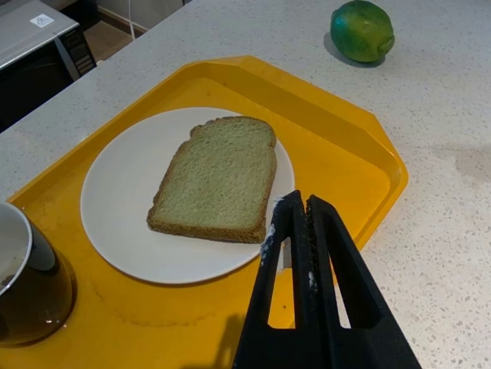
[request] If each half of the frame held a separate inventory, which half's inventory, left or right, would contain the white plate @ (160, 257)?
[reply] left
[request] If the white plate @ (160, 257) must end up exactly halfway across the photo, which way does it travel, left or right?
[reply] right
